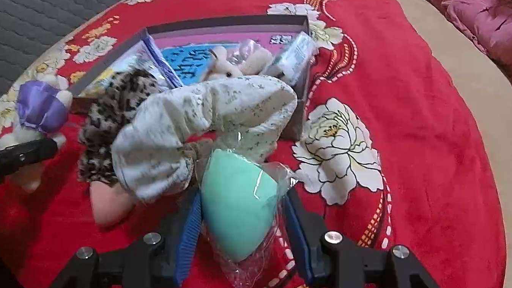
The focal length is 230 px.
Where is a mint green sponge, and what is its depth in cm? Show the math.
Location: (238, 192)
Endpoints: (201, 195), (272, 221)
Apparent span = sqrt((272 - 201)^2 + (221 - 195)^2) = 76 px
Real span: about 3.6 cm
Depth = focal length * real span / apparent span = 230 * 3.6 / 76 = 10.9 cm
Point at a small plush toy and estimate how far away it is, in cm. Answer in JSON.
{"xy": [48, 103], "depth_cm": 14.6}
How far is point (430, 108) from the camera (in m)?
0.20
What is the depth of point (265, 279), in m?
0.12
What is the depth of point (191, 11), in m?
0.46
